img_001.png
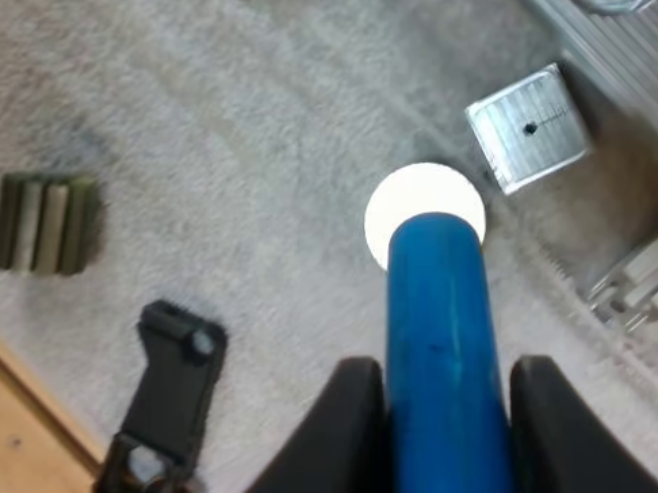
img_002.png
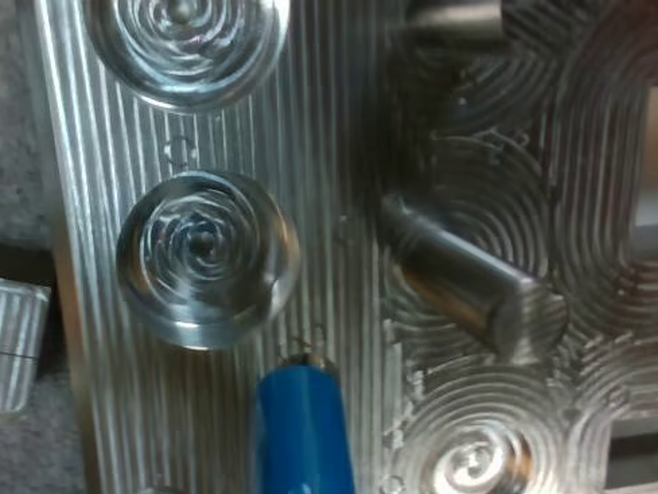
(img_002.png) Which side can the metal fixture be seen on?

Left.

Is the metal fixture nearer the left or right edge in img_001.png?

Right.

